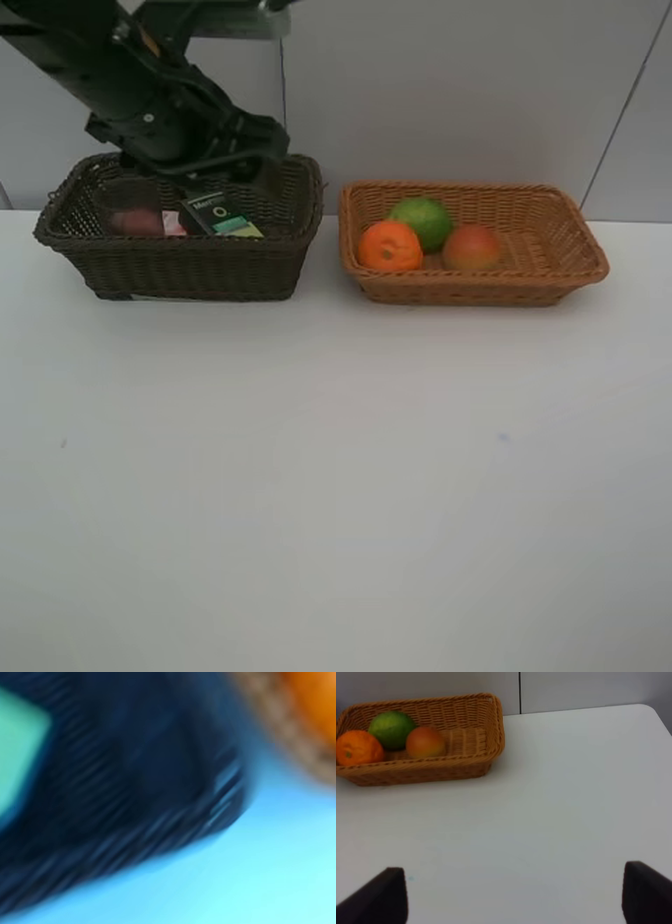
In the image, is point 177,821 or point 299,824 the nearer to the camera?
point 177,821

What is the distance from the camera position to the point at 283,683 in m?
0.316

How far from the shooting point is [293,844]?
34.9 cm

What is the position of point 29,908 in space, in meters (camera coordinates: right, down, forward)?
(-0.051, 0.041, 0.229)

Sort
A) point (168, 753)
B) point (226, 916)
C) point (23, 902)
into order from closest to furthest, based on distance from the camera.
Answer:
point (23, 902) < point (168, 753) < point (226, 916)

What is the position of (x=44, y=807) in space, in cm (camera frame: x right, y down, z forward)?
(-6.7, 0.5, 33.4)

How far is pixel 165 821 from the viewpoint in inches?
9.45

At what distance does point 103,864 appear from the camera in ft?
0.763

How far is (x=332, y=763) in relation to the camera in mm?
299

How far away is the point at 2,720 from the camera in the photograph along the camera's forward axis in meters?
0.298

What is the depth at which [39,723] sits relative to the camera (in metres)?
0.312

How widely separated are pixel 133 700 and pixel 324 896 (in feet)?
0.492

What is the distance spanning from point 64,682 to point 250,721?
110mm

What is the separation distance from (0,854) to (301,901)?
16.4cm

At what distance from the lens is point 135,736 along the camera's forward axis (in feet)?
1.027

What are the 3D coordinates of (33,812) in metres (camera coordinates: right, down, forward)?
(-0.073, 0.008, 0.332)

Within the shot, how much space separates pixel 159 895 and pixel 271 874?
0.206ft

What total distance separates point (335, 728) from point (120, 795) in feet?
0.386

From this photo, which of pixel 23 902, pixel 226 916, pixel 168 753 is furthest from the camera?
pixel 226 916

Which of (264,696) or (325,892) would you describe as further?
(325,892)

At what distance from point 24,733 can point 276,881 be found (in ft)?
0.514

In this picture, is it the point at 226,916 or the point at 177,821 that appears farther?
the point at 226,916

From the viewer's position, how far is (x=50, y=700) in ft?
1.142
